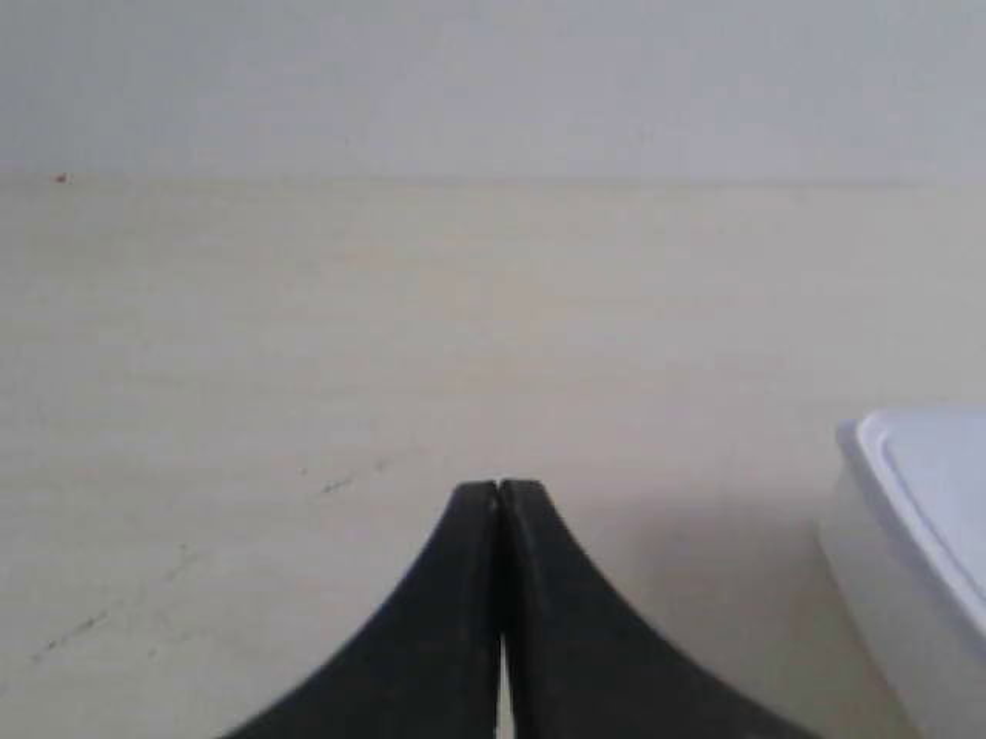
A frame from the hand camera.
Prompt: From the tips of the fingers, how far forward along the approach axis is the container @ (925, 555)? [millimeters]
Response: 129 millimeters

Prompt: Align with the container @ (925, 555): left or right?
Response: right

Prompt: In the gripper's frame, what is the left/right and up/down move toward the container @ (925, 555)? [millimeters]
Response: right by 154 millimeters, then down by 98 millimeters

